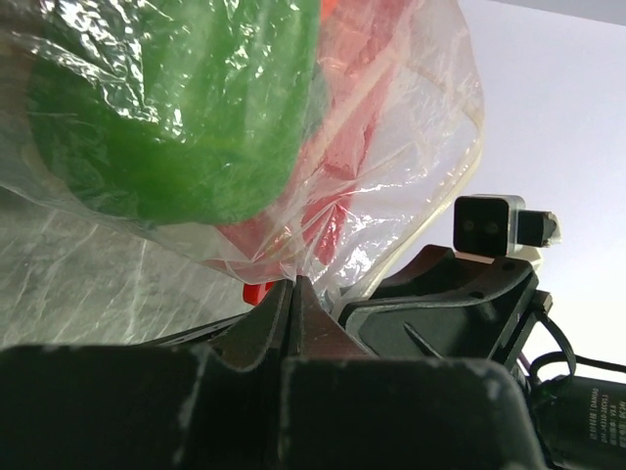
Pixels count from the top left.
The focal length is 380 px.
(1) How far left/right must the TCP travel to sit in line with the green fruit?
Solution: Best guess: 30 millimetres left.
